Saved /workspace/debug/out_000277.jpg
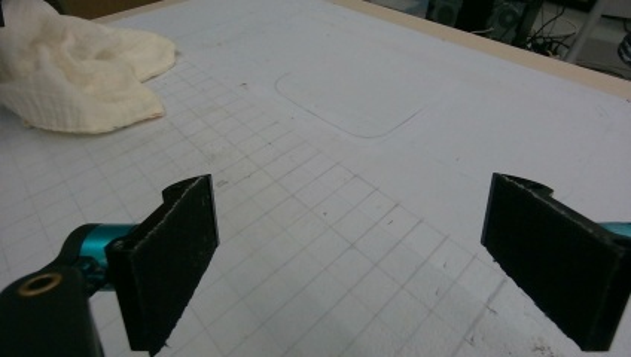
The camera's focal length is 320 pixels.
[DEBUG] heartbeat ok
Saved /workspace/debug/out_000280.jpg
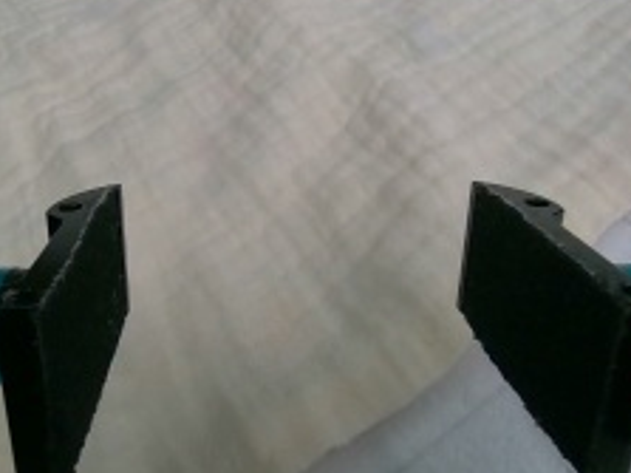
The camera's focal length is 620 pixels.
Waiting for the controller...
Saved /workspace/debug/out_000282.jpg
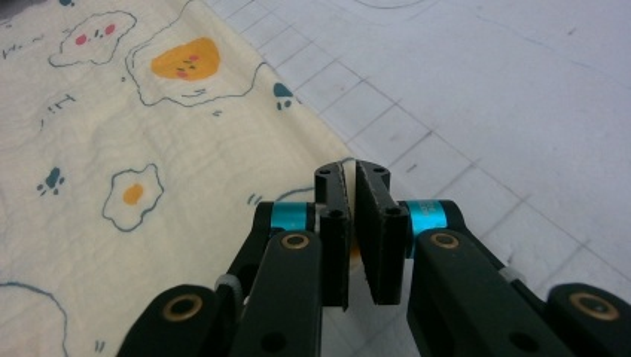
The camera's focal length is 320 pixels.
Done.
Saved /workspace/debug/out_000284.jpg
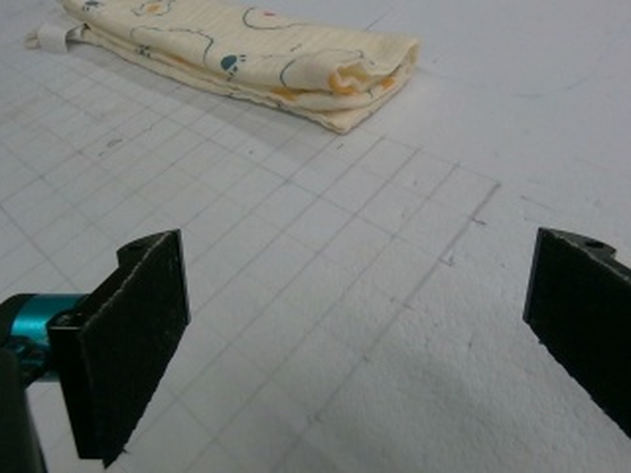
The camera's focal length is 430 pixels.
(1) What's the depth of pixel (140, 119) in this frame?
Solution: 24.6 cm
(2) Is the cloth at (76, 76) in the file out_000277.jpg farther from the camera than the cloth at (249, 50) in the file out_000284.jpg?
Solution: yes
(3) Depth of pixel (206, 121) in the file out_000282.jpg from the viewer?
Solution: 15.2 cm
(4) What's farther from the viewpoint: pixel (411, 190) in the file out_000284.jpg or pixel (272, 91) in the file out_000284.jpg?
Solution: pixel (272, 91) in the file out_000284.jpg
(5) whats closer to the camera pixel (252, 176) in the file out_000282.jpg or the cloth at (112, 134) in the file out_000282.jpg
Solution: pixel (252, 176) in the file out_000282.jpg
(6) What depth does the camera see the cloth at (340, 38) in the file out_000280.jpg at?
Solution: 18.5 cm
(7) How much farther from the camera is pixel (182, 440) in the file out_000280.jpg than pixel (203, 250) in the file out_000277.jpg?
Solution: 3.1 cm
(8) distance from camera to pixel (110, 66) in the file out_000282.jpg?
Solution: 19.2 cm
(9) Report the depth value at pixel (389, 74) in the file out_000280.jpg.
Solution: 17.6 cm
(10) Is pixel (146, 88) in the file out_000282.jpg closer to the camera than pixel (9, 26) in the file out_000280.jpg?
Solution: yes
